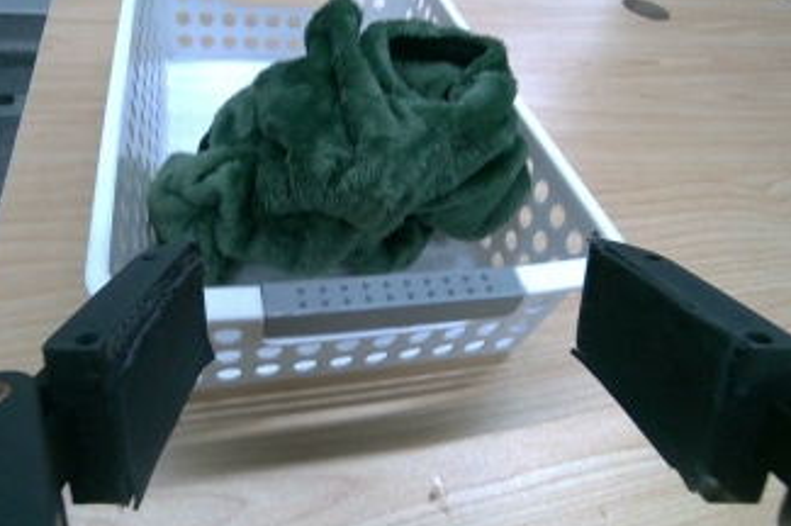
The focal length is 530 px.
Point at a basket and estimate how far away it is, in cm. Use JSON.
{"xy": [453, 308], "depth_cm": 16.2}
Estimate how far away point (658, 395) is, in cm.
8.0
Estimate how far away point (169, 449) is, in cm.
19.1
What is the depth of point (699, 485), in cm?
7.2
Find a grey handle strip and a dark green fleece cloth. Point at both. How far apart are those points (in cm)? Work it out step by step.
Grey handle strip: at (337, 305), depth: about 15.1 cm
Dark green fleece cloth: at (366, 152), depth: about 17.6 cm
Gap across the image: about 4.9 cm
Depth gap = 17.6 - 15.1 = 2.5 cm
Straight-line distance = sqrt(gap across the image^2 + depth gap^2) = sqrt(4.9^2 + 2.5^2) = 5.5 cm
